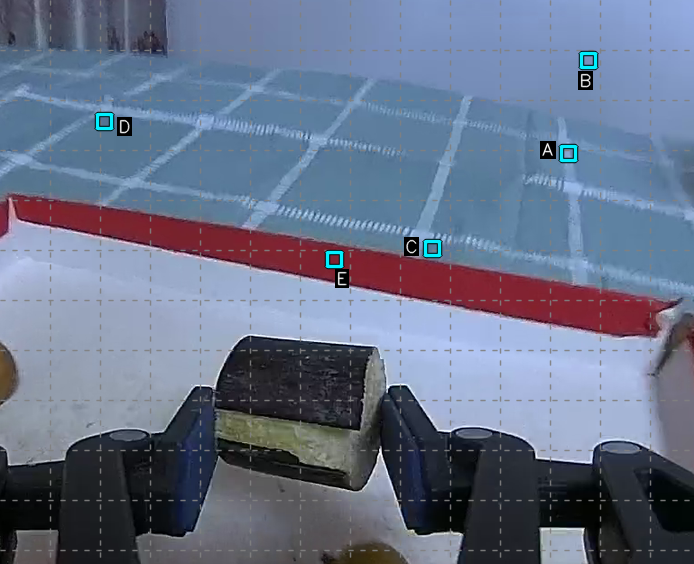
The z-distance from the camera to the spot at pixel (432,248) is 355 mm.
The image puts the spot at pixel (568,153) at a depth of 496 mm.
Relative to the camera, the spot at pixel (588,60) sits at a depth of 937 mm.
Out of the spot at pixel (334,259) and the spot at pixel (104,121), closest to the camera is the spot at pixel (334,259).
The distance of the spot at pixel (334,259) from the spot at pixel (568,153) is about 294 mm.
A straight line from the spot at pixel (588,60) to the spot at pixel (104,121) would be 749 mm long.
